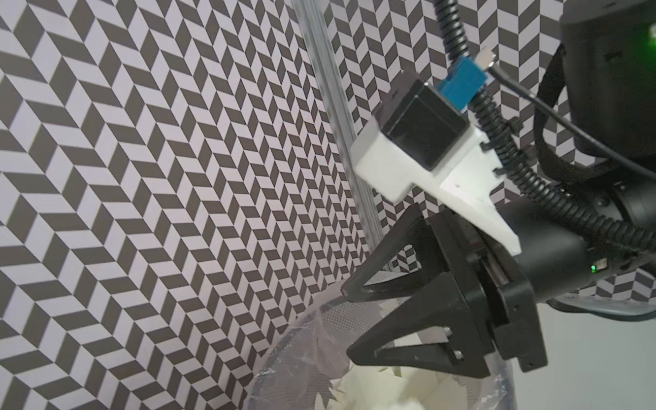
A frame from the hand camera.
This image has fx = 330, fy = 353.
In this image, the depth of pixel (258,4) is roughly 52cm.
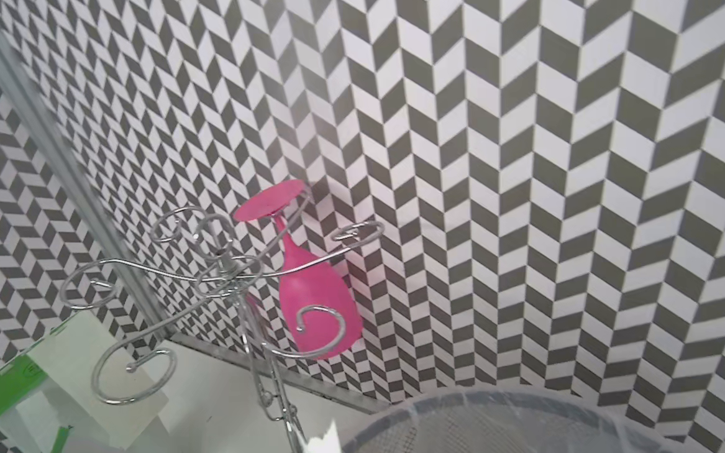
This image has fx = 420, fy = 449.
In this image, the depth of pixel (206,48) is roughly 43cm.
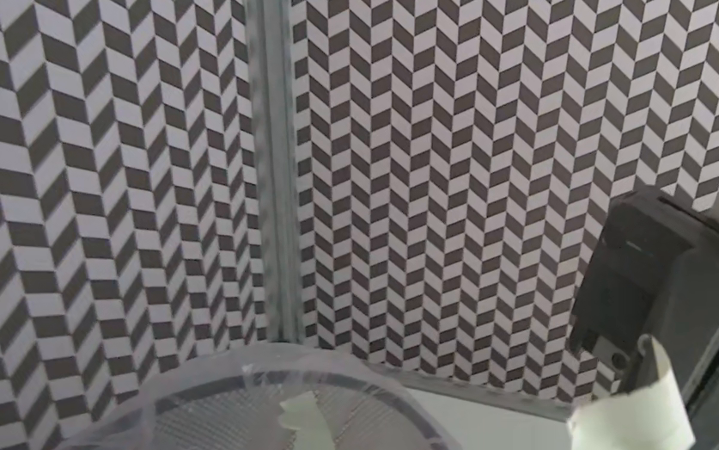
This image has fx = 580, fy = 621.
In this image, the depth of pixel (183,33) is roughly 61cm.
